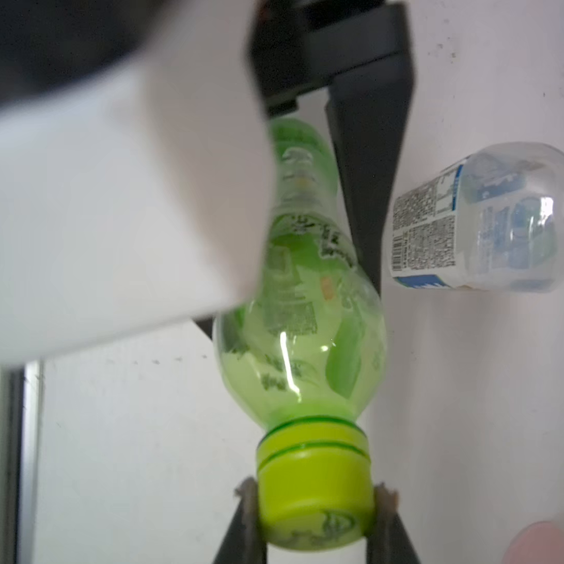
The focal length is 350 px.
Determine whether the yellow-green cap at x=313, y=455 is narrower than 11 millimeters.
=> nope
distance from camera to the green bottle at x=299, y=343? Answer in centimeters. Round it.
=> around 10 centimeters
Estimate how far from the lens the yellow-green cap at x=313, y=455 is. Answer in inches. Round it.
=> around 3 inches
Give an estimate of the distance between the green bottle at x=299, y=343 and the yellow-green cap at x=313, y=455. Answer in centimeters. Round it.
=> around 3 centimeters
